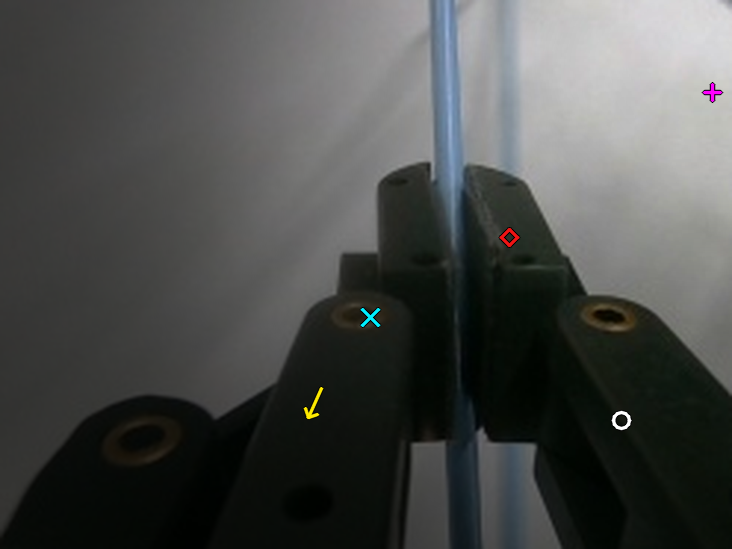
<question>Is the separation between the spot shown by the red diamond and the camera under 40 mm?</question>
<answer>no</answer>
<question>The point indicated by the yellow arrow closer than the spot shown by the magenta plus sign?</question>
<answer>yes</answer>
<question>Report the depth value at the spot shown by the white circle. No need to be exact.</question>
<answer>61 mm</answer>
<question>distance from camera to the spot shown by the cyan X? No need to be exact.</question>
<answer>82 mm</answer>
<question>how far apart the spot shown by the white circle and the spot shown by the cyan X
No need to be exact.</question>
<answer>33 mm</answer>
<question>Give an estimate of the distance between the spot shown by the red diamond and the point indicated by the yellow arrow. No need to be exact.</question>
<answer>44 mm</answer>
